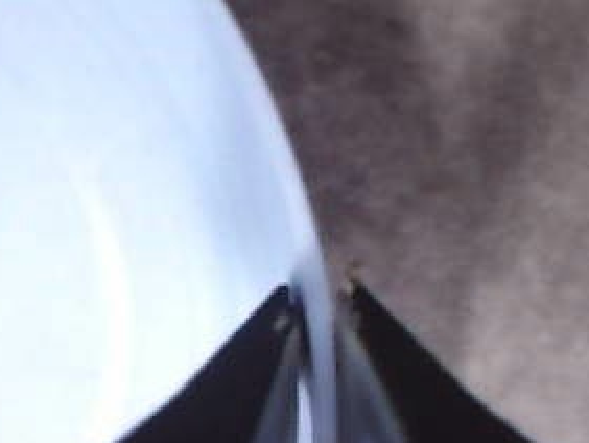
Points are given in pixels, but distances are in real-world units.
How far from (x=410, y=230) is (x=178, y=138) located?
3.9 centimetres

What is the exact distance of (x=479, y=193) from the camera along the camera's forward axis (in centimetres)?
13.6

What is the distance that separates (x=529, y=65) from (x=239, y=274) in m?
0.054

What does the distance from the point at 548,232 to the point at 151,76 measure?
64 mm

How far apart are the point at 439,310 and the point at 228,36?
0.169 feet

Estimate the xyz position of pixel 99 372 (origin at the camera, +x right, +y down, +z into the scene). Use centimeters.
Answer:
(-3.3, 2.5, 16.3)

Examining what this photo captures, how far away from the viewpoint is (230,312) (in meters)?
0.149

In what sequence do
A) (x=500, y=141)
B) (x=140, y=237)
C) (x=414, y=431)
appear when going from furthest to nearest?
(x=140, y=237), (x=500, y=141), (x=414, y=431)

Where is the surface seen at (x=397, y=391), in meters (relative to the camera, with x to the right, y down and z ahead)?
(0.011, 0.018, 0.100)

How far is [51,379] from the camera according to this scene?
166 millimetres

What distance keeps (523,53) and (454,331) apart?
43 mm

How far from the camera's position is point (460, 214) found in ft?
0.453

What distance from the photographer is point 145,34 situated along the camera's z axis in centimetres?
14.3

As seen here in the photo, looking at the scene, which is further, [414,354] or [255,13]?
[255,13]

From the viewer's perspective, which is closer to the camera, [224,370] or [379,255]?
[224,370]

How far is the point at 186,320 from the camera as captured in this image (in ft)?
0.506

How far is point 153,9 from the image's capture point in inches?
5.52

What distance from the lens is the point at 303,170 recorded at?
144mm

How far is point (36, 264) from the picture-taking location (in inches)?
6.35

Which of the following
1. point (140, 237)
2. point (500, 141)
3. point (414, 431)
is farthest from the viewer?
point (140, 237)

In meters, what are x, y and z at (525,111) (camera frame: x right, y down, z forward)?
(0.033, -0.015, 0.132)

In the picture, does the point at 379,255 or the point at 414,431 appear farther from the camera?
the point at 379,255

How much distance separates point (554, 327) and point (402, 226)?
1.03 inches
